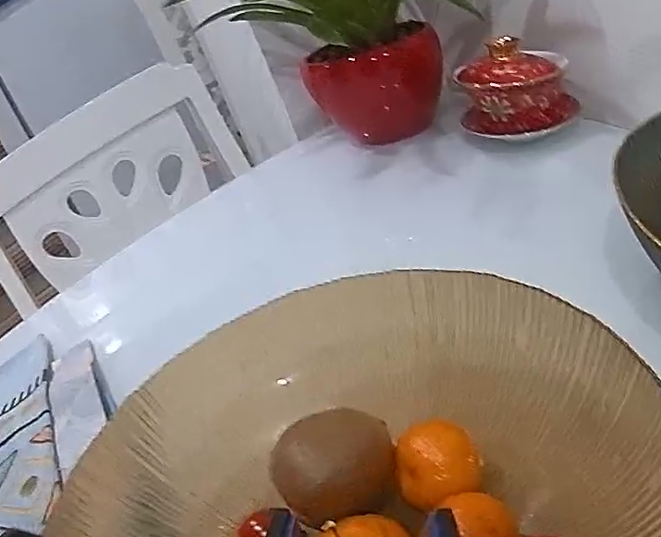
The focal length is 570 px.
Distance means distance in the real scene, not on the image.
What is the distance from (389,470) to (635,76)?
0.437 meters

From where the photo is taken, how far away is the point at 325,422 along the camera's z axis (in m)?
0.236

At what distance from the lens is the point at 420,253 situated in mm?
424

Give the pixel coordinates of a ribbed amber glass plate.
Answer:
(449, 312)

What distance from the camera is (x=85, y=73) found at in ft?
3.457

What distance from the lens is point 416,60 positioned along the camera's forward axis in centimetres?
55.6

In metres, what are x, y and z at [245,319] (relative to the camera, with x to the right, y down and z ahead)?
(-0.044, 0.026, 0.294)

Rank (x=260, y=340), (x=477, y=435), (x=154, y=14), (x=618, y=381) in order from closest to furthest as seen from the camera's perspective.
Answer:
(x=618, y=381), (x=477, y=435), (x=260, y=340), (x=154, y=14)

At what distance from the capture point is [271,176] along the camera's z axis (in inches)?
26.22

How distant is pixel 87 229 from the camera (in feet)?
2.335

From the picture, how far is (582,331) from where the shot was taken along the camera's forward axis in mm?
213

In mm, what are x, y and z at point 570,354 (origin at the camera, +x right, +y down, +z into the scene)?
(99, 33, 218)

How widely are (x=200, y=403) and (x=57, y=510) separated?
0.093 m

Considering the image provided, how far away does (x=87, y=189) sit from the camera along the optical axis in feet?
2.318

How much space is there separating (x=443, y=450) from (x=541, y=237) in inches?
8.75

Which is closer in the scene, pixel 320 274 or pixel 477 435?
pixel 477 435

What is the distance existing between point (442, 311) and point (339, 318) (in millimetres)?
53
